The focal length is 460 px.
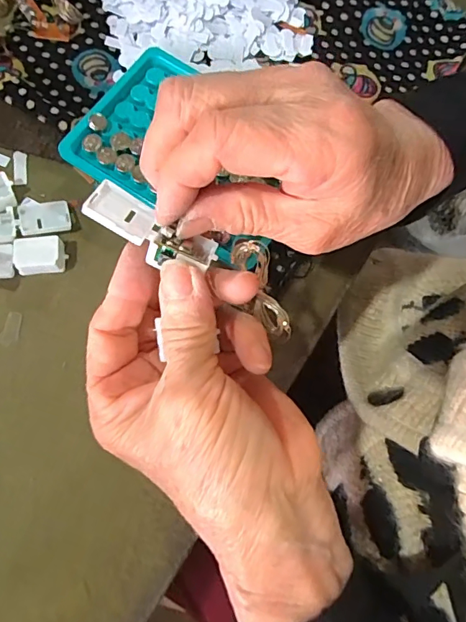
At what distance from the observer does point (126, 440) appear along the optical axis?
18.4cm

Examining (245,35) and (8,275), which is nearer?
(8,275)

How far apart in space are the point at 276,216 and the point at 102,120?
0.140 metres

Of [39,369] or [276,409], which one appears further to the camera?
[39,369]

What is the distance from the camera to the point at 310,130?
14.9cm

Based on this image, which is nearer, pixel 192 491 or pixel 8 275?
pixel 192 491

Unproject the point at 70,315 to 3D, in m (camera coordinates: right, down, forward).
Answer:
(-0.090, 0.002, 0.252)

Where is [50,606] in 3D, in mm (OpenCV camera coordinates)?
(-83, 134, 215)

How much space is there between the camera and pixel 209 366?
0.174m

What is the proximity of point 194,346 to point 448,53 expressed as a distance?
0.291 meters

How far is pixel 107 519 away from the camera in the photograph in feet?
0.747

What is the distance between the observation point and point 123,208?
7.40 inches

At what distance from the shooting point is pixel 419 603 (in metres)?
0.247

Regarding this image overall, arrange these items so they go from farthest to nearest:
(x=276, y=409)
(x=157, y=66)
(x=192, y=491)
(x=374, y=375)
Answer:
(x=374, y=375)
(x=157, y=66)
(x=276, y=409)
(x=192, y=491)

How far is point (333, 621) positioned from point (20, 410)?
16.7 centimetres

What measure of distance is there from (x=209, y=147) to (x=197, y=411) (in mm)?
90

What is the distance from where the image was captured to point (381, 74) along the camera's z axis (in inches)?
12.31

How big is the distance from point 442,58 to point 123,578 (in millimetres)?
371

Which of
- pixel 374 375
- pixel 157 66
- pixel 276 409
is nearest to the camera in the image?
pixel 276 409

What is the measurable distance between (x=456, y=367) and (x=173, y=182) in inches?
5.97

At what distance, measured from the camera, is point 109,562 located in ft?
0.732

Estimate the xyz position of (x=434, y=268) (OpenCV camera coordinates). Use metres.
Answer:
(0.166, -0.036, 0.393)

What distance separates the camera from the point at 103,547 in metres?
0.224
